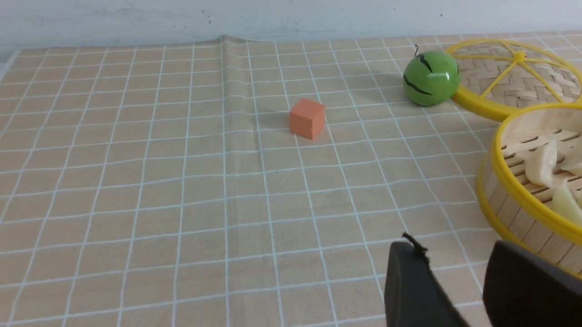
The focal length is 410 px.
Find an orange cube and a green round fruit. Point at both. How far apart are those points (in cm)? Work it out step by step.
Orange cube: at (308, 111), depth ~ 51.9 cm
Green round fruit: at (431, 77), depth ~ 55.0 cm
Offset across the image ~ 17.3 cm
Depth offset = 55.0 - 51.9 = 3.1 cm
Total distance = sqrt(offset across the image**2 + depth offset**2) = sqrt(17.3**2 + 3.1**2) = 17.6 cm
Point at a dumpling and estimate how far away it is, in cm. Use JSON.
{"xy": [540, 165], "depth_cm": 44.5}
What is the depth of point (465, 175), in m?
0.494
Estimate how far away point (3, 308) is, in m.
0.371
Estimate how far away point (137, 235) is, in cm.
42.9
